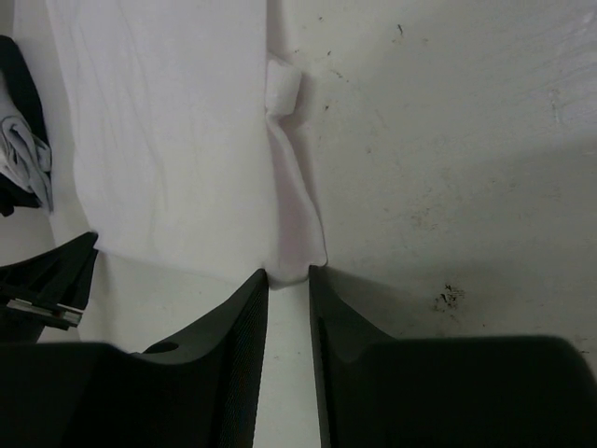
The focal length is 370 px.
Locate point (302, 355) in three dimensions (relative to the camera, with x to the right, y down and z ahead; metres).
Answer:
(0.001, 0.059, 0.169)

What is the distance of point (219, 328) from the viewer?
0.286ft

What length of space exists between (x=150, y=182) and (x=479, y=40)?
23.0cm

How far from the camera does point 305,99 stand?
5.42 inches

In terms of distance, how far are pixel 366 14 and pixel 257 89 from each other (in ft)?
0.190

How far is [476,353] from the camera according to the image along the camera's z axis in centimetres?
3.3

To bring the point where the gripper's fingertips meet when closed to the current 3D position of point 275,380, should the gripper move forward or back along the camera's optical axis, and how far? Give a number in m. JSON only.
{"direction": "forward", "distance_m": 0.041}

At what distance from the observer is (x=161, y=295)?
292 millimetres

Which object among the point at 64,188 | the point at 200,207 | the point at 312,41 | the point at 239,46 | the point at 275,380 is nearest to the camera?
the point at 312,41

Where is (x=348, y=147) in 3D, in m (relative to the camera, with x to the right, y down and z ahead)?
(0.017, -0.028, 0.127)

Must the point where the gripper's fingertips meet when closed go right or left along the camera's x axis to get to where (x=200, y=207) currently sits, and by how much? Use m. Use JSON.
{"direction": "left", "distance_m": 0.053}

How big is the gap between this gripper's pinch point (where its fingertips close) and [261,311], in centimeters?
1.9

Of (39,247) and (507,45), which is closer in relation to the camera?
(507,45)

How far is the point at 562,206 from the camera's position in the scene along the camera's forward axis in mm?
85

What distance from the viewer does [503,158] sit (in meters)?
0.092

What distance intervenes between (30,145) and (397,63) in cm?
55.8

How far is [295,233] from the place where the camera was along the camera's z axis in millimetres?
152

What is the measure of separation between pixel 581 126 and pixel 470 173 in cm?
2.6

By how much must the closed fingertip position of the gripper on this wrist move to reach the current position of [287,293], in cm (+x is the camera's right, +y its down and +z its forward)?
(-0.1, 1.1, 1.8)

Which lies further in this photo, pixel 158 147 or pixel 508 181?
pixel 158 147

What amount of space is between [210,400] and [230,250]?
0.127 m

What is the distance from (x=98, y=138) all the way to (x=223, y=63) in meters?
0.221

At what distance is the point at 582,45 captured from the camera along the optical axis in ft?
0.252

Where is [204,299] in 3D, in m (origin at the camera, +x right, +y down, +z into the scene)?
(-0.061, 0.046, 0.233)

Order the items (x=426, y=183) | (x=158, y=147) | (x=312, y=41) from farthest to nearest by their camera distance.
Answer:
(x=158, y=147), (x=312, y=41), (x=426, y=183)

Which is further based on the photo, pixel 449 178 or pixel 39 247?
pixel 39 247

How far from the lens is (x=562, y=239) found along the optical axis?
8.6cm
